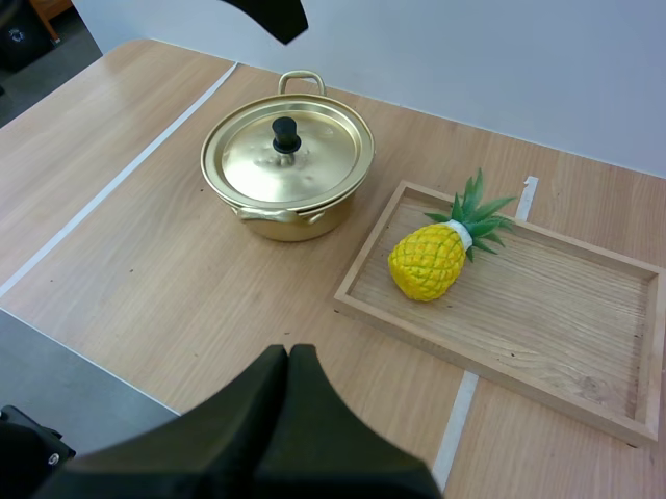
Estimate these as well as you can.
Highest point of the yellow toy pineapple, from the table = 2.7 in
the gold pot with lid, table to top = 4.0 in
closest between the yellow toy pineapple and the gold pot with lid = The yellow toy pineapple
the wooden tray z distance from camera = 13.8 in
